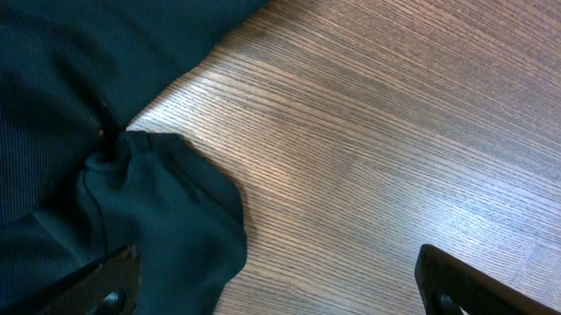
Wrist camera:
Straight-line range from the fingertips to the dark garment at (131, 201): 9 cm.
